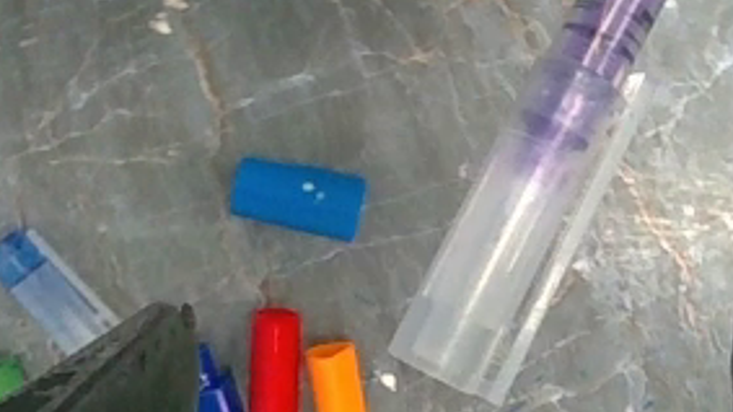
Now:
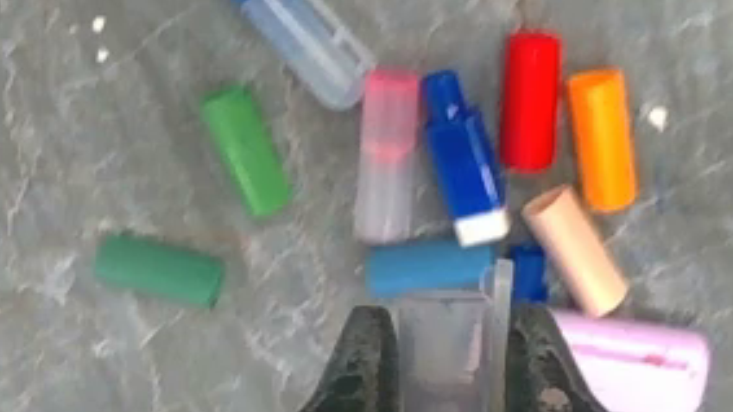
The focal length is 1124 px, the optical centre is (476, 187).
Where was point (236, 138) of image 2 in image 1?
hidden
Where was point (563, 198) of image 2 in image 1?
out of view
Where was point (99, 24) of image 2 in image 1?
out of view
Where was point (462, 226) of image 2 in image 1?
out of view
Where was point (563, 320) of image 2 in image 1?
out of view
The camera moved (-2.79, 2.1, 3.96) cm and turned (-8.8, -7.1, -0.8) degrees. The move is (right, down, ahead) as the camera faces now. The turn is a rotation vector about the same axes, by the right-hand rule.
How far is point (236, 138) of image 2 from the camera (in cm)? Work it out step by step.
In image 1: hidden, so can't triangulate
Estimated depth ≈ 25.9 cm
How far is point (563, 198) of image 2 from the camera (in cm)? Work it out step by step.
In image 1: out of view, so can't triangulate
Estimated depth ≈ 25.7 cm
